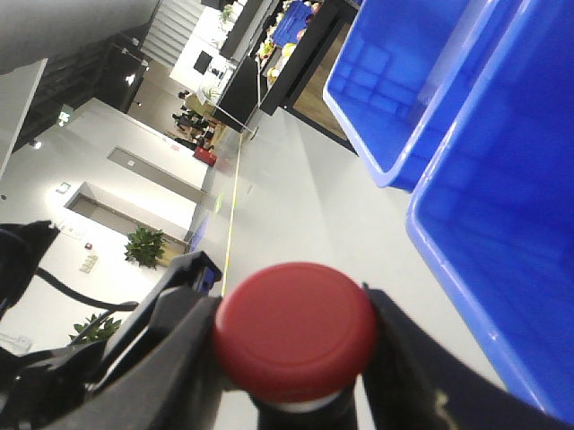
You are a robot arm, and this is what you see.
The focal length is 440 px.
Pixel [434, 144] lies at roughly 0.372 m from the camera.
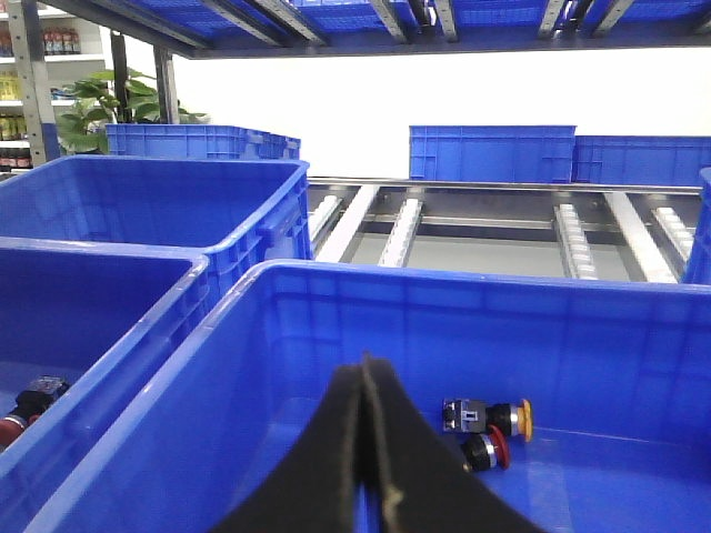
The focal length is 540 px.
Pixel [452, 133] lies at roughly 1.290 m from the camera.
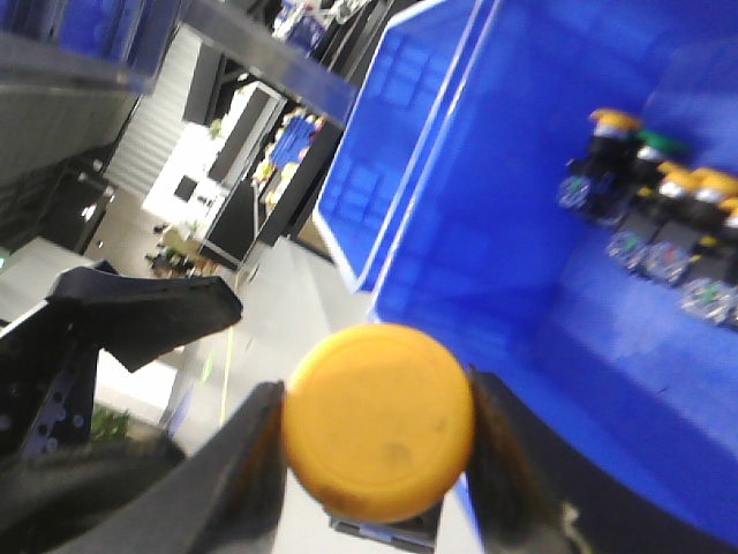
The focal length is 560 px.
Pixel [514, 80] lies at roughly 0.463 m from the camera.
